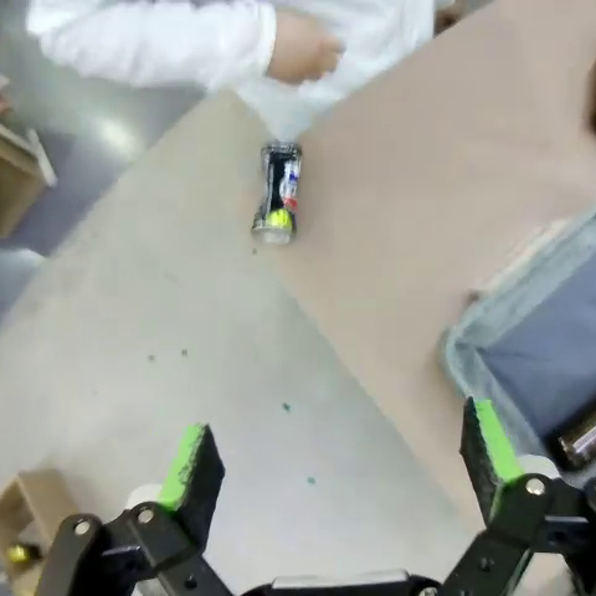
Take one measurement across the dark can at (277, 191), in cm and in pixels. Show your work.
True size ≈ 11.9 cm
Edges: (272, 242), (282, 142)
Apparent size = √((282 - 272)² + (242 - 142)²) = 100 px
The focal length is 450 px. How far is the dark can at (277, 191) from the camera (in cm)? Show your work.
Distance from the camera = focal length × true size / apparent size = 450 × 11.9 / 100 = 53.5 cm
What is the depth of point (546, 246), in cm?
38.3
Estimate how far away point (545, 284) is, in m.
0.440
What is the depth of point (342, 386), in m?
1.383
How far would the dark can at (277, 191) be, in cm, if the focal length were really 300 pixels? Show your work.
Distance from the camera = focal length × true size / apparent size = 300 × 11.9 / 100 = 35.7 cm
